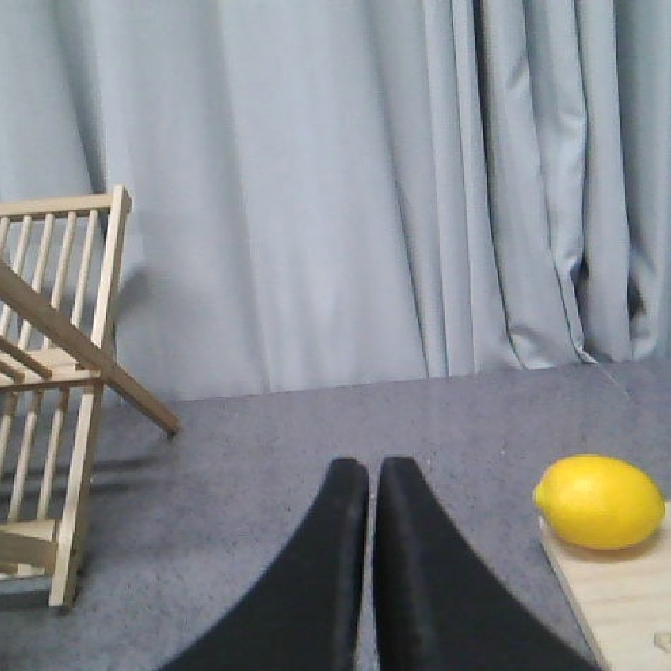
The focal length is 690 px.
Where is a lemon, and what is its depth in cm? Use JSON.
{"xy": [595, 500], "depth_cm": 45.8}
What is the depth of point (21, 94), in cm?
72.4
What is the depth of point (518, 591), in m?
0.482
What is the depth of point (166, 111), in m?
0.734
